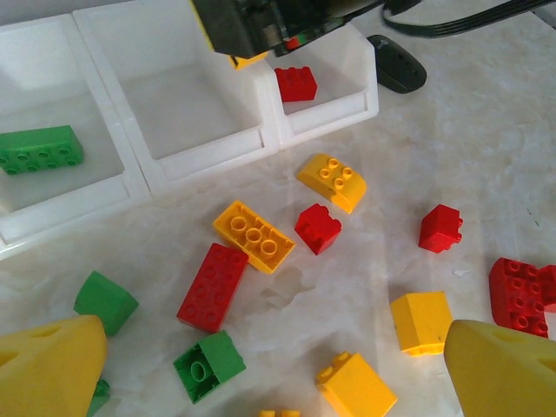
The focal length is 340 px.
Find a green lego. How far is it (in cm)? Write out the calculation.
Pixel: (101, 297)
Endpoints: (82, 287), (126, 320)
Size in the image = sqrt((126 - 82)**2 + (320 - 287)**2) = 55 px
Physical size ~ 4.0 cm
Depth = focal length * physical size / size in the image = 340 * 4.0 / 55 = 24.7 cm
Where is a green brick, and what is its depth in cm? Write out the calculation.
Pixel: (28, 151)
Endpoints: (38, 130), (42, 168)
Size in the image = sqrt((42 - 38)**2 + (168 - 130)**2) = 38 px
Physical size ~ 3.4 cm
Depth = focal length * physical size / size in the image = 340 * 3.4 / 38 = 30.4 cm
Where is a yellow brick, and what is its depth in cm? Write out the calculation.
Pixel: (421, 314)
Endpoints: (416, 292), (431, 353)
Size in the image = sqrt((431 - 416)**2 + (353 - 292)**2) = 63 px
Physical size ~ 4.5 cm
Depth = focal length * physical size / size in the image = 340 * 4.5 / 63 = 24.3 cm
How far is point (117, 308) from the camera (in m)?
0.235
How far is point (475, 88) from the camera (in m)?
0.439
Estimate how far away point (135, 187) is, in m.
0.269
